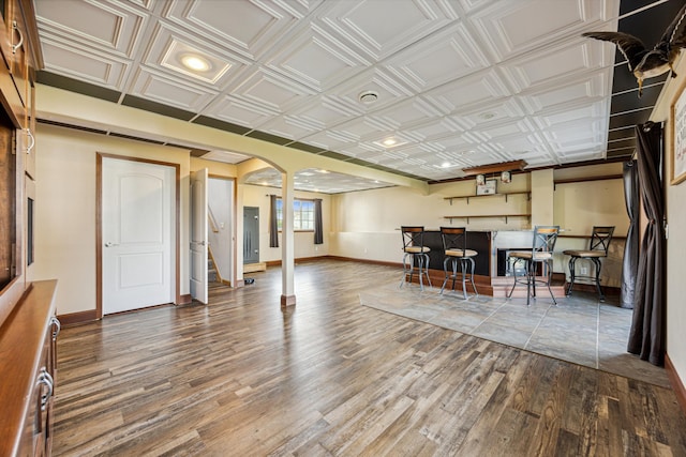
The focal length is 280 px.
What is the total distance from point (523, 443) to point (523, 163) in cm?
505

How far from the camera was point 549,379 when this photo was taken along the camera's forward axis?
225cm

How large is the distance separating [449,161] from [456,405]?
172 inches

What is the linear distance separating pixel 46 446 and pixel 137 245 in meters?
3.34

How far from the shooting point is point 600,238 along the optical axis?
5.10 meters

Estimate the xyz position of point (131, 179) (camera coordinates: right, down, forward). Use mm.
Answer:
(-2994, -697, 3990)

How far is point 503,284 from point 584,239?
2078 mm

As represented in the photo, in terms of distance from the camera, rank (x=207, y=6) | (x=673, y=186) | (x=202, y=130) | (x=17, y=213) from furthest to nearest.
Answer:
(x=202, y=130)
(x=673, y=186)
(x=207, y=6)
(x=17, y=213)

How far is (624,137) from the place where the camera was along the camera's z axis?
3893mm

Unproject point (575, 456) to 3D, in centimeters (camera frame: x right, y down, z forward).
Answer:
(123, 121, 150)

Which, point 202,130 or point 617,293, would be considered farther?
point 617,293

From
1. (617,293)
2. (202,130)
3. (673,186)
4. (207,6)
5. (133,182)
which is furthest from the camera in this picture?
(617,293)

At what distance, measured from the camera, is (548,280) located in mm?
4688

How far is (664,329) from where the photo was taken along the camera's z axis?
2434 millimetres

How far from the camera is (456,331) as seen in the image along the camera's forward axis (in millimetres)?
3268

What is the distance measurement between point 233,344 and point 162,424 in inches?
45.6

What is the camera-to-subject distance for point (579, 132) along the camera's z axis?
12.2ft

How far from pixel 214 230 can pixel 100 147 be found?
2.74 metres

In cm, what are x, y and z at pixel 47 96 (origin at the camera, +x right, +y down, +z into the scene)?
(-253, -113, 242)

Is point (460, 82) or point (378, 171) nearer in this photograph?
point (460, 82)

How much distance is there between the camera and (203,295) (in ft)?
14.5

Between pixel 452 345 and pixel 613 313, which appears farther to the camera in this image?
pixel 613 313

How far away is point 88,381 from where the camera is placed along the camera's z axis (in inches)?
87.0
